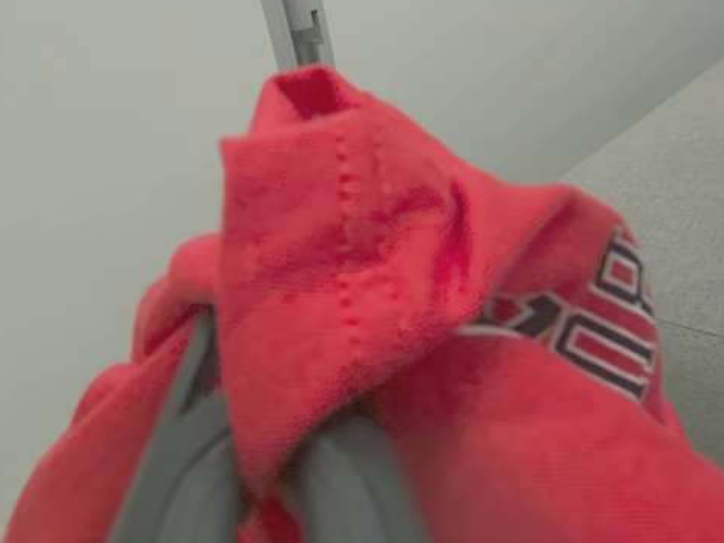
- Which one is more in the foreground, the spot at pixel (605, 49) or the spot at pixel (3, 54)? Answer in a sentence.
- Between the spot at pixel (3, 54) and the spot at pixel (605, 49), the nearer to the camera turns out to be the spot at pixel (3, 54).
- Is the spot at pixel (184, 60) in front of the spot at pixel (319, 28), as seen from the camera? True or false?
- true
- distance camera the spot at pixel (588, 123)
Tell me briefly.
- The depth of the spot at pixel (588, 123) is 115.5 centimetres.
